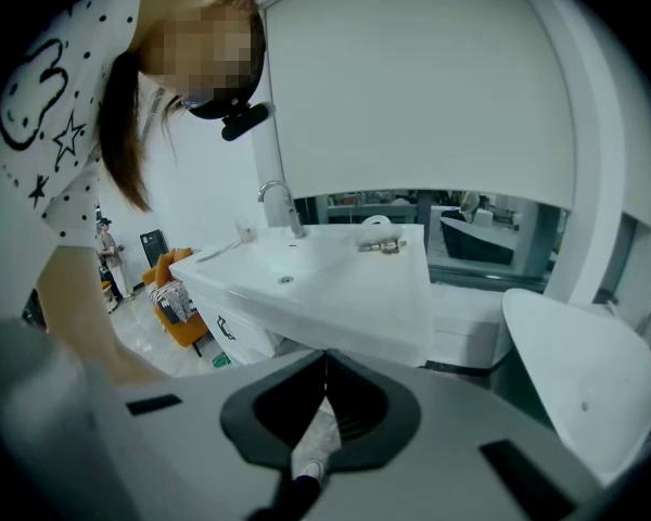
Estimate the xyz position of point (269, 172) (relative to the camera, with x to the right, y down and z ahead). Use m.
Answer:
(-0.315, -0.500, 0.839)

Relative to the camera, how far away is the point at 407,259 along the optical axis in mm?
401

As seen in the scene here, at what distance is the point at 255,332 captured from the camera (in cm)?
45.1

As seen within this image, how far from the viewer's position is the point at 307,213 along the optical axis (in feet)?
3.796

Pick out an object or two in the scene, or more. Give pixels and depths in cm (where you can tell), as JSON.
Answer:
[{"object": "white rounded fixture", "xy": [587, 377]}, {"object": "orange chair", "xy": [186, 332], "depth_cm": 90.4}, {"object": "white sink", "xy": [336, 279]}, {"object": "white cabinet", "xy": [234, 328], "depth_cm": 53.7}]

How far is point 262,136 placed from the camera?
2.443ft

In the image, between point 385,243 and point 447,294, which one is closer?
point 385,243

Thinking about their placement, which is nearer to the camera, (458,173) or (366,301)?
(366,301)

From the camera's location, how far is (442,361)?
0.706 meters

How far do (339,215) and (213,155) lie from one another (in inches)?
43.30

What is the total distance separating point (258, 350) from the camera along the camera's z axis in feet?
1.684

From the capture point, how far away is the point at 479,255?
3.179 feet

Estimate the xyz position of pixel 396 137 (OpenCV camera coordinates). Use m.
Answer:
(0.298, -0.527, 0.570)

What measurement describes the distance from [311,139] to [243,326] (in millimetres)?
896

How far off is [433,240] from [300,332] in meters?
1.512

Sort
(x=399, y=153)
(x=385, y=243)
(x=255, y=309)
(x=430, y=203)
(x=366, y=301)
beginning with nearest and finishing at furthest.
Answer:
(x=366, y=301) < (x=255, y=309) < (x=385, y=243) < (x=399, y=153) < (x=430, y=203)

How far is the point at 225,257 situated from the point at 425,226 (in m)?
0.967

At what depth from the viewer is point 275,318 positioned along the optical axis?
0.291 metres
